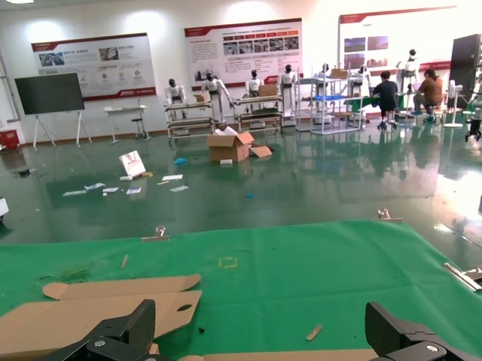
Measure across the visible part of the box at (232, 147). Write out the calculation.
Actual size: about 60.0 cm
Edge pixels: (209, 149), (249, 146)
Size in pixels = sqrt((249 - 209)^2 + (149 - 146)^2) = 40 px
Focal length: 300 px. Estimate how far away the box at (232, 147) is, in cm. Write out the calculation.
Depth = focal length * actual size / size in pixels = 300 * 60.0 / 40 = 450.0 cm
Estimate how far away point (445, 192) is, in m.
2.978
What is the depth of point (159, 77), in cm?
656.6
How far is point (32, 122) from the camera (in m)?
6.665
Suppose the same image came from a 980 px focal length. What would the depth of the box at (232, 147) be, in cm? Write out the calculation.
Depth = focal length * actual size / size in pixels = 980 * 60.0 / 40 = 1470.0 cm
